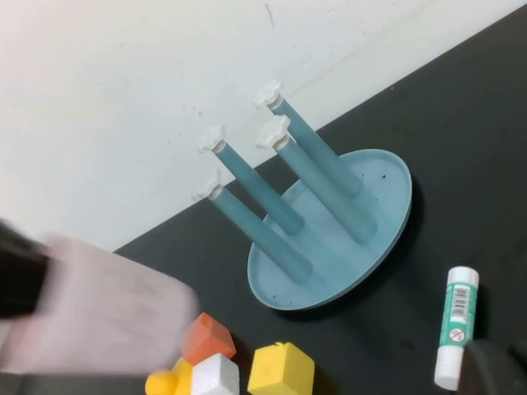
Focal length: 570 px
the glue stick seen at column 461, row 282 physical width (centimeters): 1.7
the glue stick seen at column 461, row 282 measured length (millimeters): 80
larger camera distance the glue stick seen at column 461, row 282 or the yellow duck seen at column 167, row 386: yellow duck
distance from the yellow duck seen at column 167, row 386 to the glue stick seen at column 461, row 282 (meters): 0.269
